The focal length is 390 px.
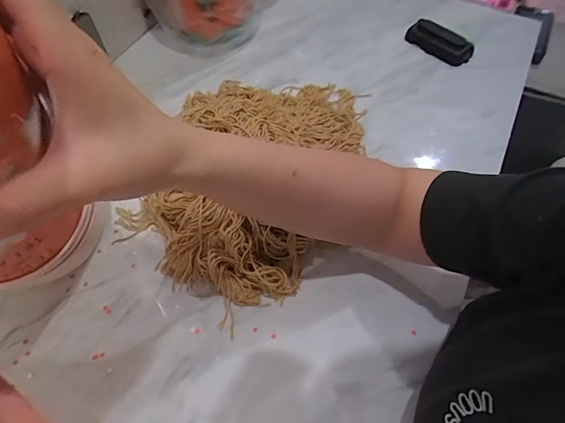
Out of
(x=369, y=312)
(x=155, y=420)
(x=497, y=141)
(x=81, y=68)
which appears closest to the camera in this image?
(x=81, y=68)

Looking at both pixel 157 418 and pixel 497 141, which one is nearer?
pixel 157 418

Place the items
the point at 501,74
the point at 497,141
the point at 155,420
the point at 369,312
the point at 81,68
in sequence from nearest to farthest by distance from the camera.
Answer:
1. the point at 81,68
2. the point at 155,420
3. the point at 369,312
4. the point at 497,141
5. the point at 501,74

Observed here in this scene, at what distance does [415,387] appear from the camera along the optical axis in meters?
0.385

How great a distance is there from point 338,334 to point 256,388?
9.8cm

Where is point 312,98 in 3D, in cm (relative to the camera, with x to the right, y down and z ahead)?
(4.4, -16.3, 56.8)

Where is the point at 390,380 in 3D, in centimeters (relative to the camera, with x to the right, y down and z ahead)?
(10.6, 16.6, 38.8)

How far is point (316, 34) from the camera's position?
2.190ft

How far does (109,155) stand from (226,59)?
49.1 centimetres

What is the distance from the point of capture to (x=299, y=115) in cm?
51.9

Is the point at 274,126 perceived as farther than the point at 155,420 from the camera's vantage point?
Yes

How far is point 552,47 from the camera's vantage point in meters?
0.743

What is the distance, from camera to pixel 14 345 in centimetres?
40.3

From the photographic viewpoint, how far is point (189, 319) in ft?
1.368

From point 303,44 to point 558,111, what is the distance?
0.455m

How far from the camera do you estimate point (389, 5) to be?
70.9cm

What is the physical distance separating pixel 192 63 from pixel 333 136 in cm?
27.8

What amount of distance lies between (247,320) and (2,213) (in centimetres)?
29.4

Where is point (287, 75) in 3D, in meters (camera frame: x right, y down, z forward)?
(0.007, -0.213, 0.618)

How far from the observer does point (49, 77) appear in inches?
6.77

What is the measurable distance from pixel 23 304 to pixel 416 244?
0.407m

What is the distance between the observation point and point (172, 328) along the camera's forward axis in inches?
16.20

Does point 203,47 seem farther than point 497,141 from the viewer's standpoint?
Yes
